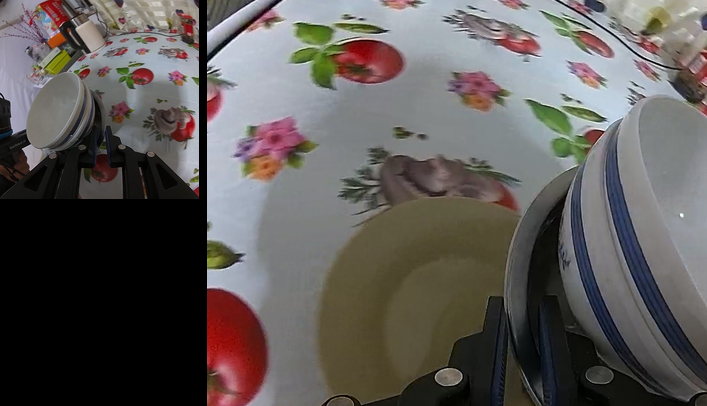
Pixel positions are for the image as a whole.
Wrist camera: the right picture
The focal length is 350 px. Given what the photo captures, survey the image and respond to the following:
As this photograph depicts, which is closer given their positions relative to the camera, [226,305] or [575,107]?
[226,305]

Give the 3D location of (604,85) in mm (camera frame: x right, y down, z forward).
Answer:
(177, -148, 393)

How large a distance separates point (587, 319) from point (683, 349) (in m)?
0.030

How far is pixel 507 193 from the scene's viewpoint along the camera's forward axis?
10.00 inches

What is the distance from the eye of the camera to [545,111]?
0.321 m

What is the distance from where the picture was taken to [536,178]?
27.0 cm

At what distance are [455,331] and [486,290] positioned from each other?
2.9 cm

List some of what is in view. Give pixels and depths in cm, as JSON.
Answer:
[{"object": "tan plate", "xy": [408, 292], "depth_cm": 17.2}, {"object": "metal plate", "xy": [523, 246], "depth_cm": 12.2}, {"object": "tabletop", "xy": [431, 62], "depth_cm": 31.2}]

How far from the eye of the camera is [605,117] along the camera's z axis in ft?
1.154

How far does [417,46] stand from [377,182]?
0.547 ft

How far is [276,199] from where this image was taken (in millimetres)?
202

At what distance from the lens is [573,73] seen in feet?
1.254

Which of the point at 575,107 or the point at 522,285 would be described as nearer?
the point at 522,285

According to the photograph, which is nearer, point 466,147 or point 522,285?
point 522,285

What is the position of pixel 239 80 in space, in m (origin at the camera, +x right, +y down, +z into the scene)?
(-0.184, -0.100, 0.240)

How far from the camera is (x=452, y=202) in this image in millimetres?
197

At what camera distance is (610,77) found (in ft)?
1.357

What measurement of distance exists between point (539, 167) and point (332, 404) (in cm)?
24.3
